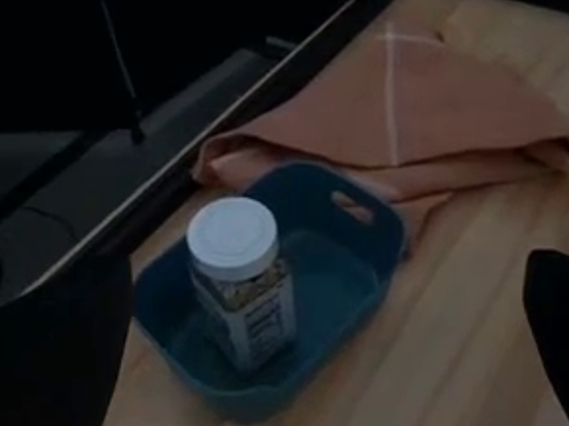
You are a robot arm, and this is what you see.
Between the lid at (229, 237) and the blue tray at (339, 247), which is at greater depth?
the blue tray
